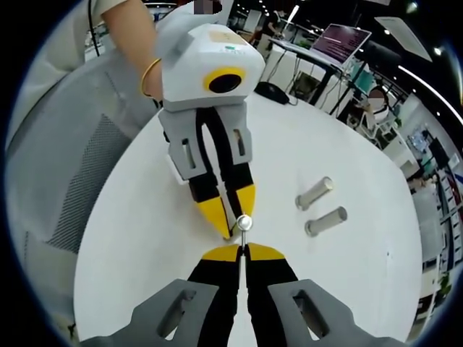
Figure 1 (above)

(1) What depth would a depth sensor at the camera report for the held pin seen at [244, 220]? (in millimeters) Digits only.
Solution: 122
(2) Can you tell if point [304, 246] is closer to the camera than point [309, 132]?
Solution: Yep
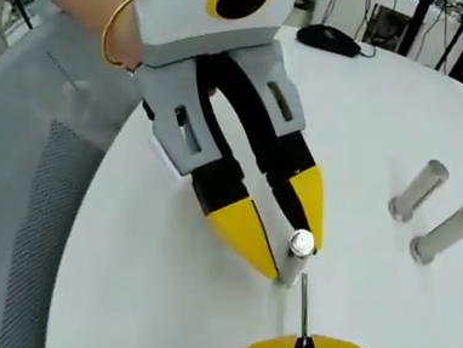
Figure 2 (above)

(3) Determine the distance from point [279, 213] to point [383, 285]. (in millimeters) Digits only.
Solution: 98
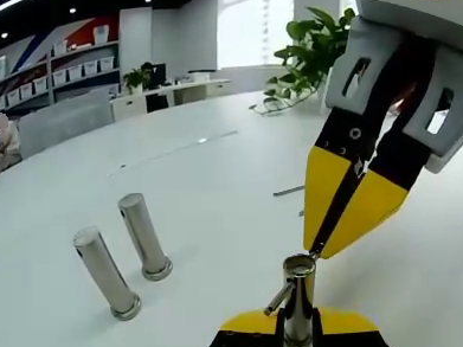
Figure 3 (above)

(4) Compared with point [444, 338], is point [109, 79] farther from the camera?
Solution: Yep
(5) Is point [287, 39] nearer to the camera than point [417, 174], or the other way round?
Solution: point [417, 174]
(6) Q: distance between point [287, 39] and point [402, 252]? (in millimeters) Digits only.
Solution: 3354
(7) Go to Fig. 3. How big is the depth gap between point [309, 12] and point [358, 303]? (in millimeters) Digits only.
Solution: 2278
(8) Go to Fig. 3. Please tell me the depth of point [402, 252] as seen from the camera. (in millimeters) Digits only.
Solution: 162
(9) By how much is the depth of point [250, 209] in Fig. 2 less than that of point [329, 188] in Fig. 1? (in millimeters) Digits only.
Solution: 42
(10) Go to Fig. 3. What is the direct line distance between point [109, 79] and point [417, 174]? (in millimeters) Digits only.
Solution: 5587
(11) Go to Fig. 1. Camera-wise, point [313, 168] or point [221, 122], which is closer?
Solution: point [221, 122]
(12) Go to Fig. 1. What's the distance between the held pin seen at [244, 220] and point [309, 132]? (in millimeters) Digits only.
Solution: 310
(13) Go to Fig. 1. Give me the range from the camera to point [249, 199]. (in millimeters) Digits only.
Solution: 145
